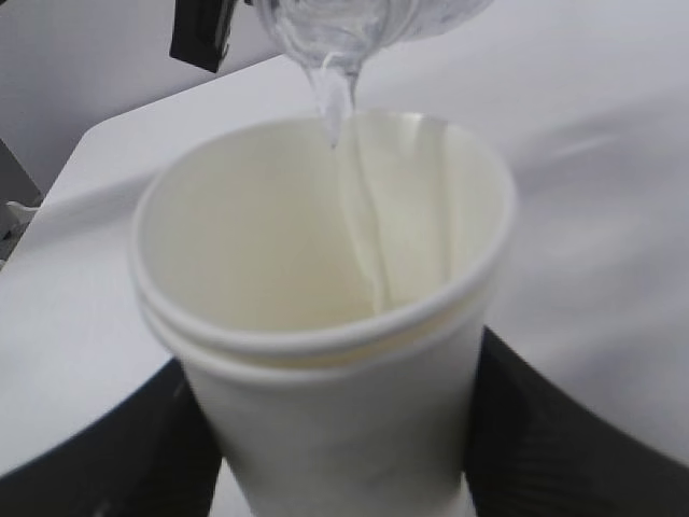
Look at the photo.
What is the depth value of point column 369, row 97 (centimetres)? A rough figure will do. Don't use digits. Forty-eight centimetres
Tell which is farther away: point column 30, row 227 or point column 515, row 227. Point column 30, row 227
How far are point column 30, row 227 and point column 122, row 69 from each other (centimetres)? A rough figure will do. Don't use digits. Twenty-eight centimetres
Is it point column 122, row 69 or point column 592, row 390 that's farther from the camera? Point column 122, row 69
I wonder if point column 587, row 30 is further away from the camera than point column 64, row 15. No
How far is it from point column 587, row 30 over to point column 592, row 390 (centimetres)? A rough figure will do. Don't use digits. Thirty-seven centimetres
